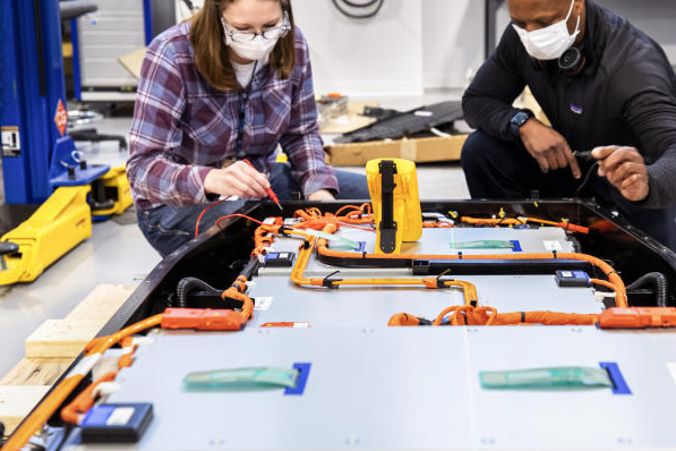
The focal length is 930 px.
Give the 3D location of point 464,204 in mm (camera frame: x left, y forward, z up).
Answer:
(-274, 2000, 45)

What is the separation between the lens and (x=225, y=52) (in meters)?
2.16

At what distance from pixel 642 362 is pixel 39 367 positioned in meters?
1.59

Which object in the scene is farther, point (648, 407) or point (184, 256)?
point (184, 256)

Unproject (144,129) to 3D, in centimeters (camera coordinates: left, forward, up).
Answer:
(45, 219, 22)

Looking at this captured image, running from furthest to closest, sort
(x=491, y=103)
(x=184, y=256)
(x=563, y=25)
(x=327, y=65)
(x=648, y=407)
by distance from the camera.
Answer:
(x=327, y=65) > (x=491, y=103) > (x=563, y=25) > (x=184, y=256) > (x=648, y=407)

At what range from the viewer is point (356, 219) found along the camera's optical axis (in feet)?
6.31

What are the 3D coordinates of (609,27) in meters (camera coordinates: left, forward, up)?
(-0.66, 2.22, 0.48)

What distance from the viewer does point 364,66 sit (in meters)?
6.63

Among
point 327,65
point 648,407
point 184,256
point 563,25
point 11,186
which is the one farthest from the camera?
point 327,65

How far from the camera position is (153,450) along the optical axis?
99 cm

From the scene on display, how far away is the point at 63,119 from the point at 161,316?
2393 millimetres

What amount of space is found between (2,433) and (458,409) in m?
0.51

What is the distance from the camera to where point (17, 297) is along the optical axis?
2.95 m

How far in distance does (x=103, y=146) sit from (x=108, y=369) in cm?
410

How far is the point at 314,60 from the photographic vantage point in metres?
6.67

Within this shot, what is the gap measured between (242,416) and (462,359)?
0.28 metres

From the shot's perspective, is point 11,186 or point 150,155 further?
point 11,186

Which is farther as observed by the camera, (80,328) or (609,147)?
(80,328)

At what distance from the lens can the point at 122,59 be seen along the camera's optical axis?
5.63m

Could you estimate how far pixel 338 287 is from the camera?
1563 mm

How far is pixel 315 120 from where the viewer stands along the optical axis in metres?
2.51

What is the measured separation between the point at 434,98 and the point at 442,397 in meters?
5.57
